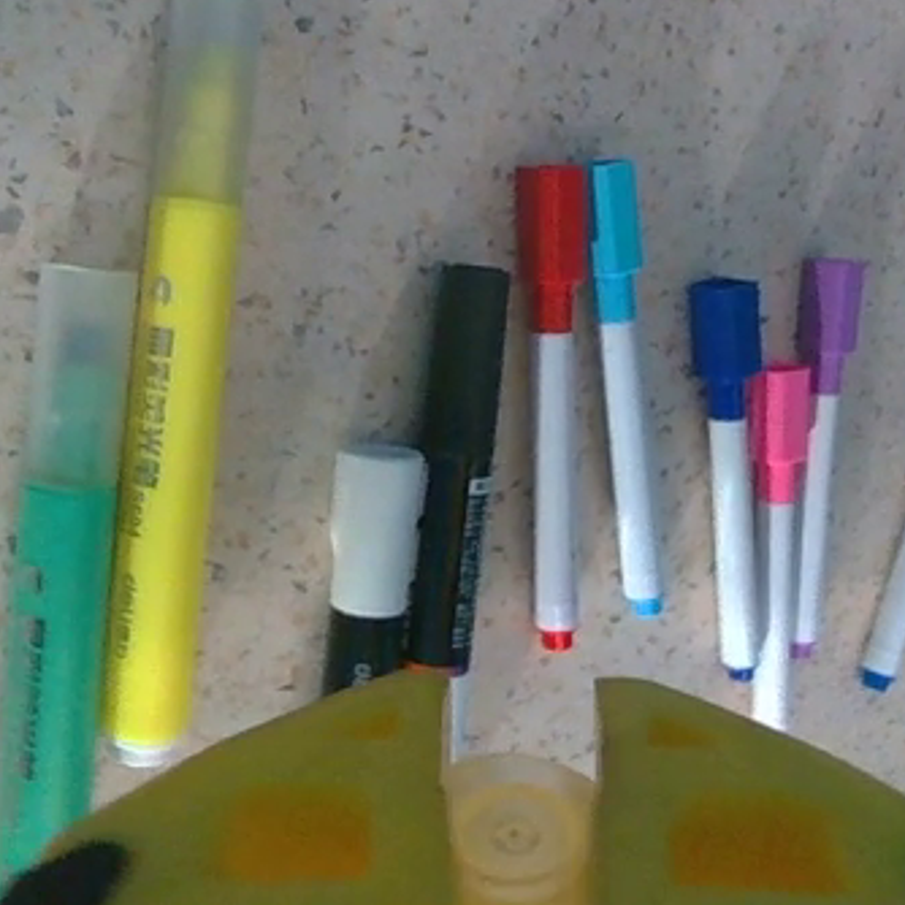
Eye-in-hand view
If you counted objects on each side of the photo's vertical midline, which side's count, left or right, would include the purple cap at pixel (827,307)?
Right.

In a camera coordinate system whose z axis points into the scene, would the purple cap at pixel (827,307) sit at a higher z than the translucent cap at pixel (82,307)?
Yes.

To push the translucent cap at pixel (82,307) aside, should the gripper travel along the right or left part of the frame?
Left.

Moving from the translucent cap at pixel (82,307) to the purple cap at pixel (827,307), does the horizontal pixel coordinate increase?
Yes.

